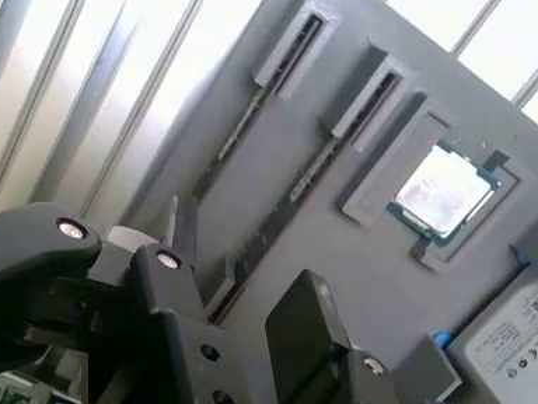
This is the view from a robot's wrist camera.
In reality, the processor chip is 3.3 cm wide.
In this image, the depth of the processor chip is roughly 24.2 cm.
